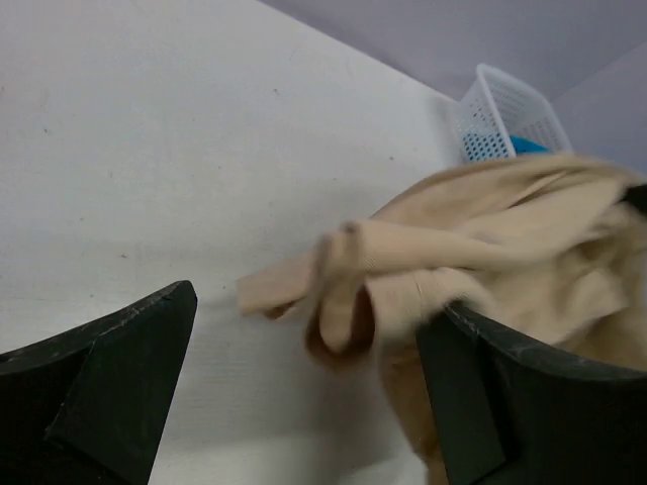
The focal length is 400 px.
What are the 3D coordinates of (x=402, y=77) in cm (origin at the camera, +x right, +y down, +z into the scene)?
(16.3, -31.6, 73.9)

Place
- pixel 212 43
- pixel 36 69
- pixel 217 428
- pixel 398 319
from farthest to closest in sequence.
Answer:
1. pixel 212 43
2. pixel 36 69
3. pixel 217 428
4. pixel 398 319

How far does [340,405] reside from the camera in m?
0.41

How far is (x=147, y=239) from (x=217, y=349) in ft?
0.40

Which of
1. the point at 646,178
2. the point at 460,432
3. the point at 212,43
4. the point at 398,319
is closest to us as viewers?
the point at 460,432

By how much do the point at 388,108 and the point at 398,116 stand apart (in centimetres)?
2.3

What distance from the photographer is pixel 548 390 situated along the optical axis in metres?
0.06

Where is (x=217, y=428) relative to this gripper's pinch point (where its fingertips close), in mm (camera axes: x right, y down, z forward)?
(-79, 140, 189)

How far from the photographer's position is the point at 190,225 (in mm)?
396

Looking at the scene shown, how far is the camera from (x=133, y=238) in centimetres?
36.0

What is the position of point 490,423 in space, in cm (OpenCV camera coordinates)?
(3.7, 3.7, 8.3)

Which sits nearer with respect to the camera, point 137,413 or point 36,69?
point 137,413

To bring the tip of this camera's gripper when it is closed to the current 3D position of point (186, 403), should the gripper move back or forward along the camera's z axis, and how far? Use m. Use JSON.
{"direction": "forward", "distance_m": 0.184}

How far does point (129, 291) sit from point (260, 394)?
0.493 ft

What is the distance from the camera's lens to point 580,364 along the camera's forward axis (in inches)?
2.88

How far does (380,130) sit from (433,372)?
561 millimetres

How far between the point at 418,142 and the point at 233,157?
1.179 feet

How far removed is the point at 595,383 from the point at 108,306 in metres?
0.35

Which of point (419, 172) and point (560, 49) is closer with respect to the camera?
point (419, 172)

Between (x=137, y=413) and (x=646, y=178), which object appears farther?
(x=646, y=178)

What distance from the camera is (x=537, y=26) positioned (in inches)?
26.86

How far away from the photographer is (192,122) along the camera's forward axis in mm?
442

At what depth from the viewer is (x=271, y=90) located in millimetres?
531

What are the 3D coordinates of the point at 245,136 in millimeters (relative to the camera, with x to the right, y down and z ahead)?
(-85, -131, 476)

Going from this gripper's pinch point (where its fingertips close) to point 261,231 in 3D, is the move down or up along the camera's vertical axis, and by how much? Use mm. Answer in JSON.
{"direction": "up", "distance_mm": 33}

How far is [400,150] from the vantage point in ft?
2.12

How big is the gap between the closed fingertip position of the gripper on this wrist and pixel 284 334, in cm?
26.9
